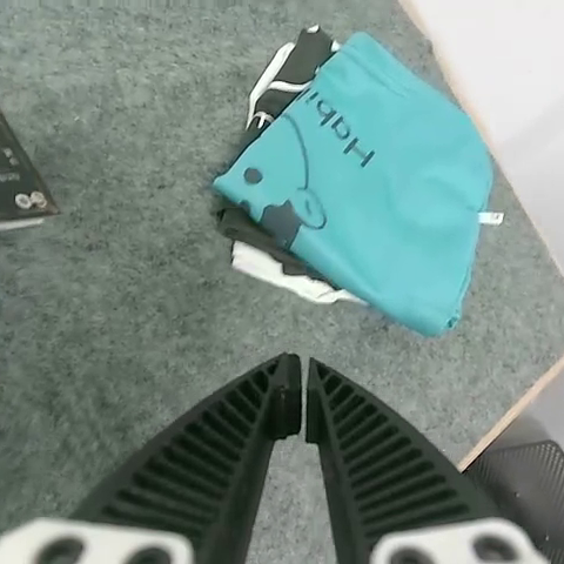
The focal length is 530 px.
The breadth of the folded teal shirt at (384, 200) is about 143mm.
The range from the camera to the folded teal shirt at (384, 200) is 310mm.
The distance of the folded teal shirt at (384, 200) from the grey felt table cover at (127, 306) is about 153mm.
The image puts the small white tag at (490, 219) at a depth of 323mm.
